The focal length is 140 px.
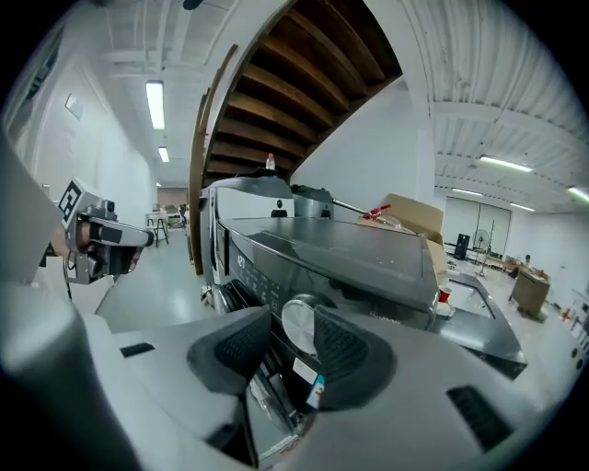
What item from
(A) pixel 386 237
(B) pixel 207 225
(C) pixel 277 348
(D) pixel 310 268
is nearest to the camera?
(D) pixel 310 268

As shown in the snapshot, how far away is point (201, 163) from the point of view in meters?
1.311

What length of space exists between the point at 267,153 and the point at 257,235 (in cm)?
173.6

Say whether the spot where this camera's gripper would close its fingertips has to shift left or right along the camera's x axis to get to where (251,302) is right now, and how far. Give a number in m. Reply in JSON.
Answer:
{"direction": "left", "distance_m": 0.074}

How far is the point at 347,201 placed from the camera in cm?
151.0

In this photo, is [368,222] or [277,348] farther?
[368,222]

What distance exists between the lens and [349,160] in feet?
4.572

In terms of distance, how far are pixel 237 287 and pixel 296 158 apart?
6.404 feet

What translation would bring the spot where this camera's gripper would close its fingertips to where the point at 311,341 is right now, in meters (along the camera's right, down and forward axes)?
(0.026, 0.060, 0.027)

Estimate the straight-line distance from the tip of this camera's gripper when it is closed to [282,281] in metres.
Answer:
0.070

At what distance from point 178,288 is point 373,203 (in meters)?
2.368

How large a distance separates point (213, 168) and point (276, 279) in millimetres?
1764

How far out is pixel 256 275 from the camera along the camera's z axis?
0.735 ft

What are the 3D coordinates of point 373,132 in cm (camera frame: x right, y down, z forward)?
(82.8, -111.9, 114.2)

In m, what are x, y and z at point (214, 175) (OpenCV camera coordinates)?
(-1.006, -0.811, 1.539)

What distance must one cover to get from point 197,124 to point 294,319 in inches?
80.45

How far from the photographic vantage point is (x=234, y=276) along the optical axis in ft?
0.997

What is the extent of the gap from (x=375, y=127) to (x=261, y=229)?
1.690m

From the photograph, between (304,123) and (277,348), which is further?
(304,123)

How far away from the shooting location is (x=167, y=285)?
1.292 m

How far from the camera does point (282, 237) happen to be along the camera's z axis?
21.9cm

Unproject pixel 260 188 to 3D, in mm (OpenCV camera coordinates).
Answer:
(-186, -284, 739)

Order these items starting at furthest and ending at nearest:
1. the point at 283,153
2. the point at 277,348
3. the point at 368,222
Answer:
the point at 283,153, the point at 368,222, the point at 277,348

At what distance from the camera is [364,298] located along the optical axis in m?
0.107

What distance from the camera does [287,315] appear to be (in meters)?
0.149

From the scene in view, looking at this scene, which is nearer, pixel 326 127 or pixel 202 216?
pixel 202 216

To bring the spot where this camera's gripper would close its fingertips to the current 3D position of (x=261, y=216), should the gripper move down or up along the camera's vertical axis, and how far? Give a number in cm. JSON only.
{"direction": "up", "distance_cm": 17.8}
